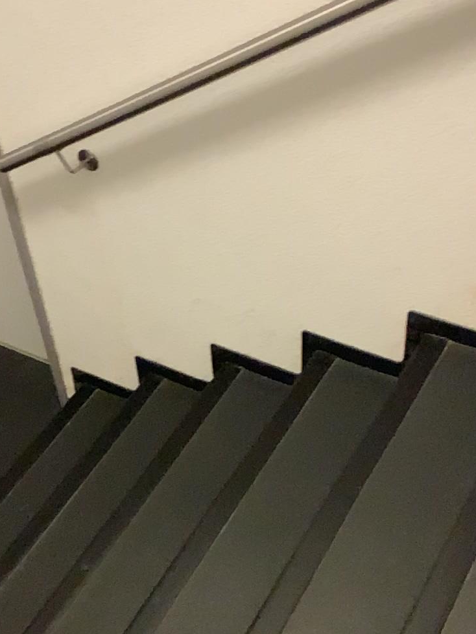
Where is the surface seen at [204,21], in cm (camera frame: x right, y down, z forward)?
(-7, -59, 207)

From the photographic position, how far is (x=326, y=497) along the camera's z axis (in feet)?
6.94

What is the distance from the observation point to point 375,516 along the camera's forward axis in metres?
1.96

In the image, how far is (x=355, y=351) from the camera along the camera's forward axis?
8.15ft

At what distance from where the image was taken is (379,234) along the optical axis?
220cm

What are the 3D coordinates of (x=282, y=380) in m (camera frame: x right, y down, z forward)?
(0.11, 0.16, 2.63)

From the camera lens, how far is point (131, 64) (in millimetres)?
2253

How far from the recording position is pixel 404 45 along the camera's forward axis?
1.89m

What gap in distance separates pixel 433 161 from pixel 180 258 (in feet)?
2.57

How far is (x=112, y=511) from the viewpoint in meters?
2.55

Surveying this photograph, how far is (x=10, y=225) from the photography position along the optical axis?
2.84 m

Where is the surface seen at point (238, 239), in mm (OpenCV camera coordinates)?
(2, -181, 2431)

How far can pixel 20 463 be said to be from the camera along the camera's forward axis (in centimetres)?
308
